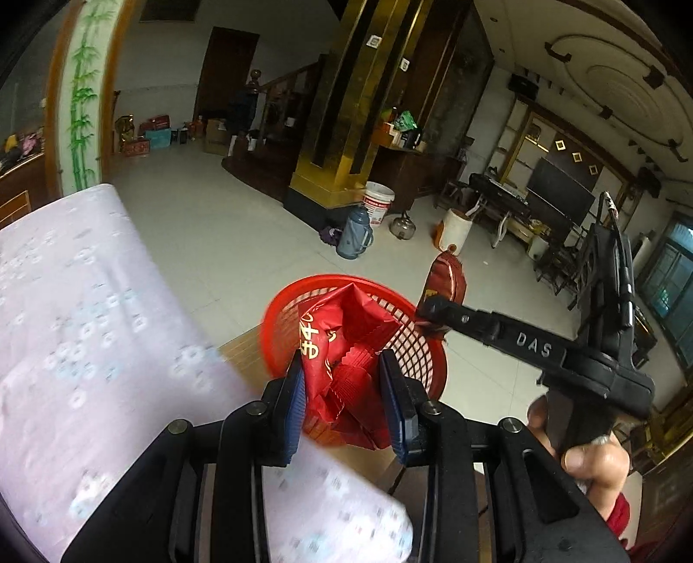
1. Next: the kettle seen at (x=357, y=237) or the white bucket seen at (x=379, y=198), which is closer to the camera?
kettle
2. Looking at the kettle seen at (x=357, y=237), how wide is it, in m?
0.208
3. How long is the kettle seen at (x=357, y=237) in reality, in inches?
14.3
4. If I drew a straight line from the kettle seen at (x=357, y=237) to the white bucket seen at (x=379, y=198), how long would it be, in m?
0.651
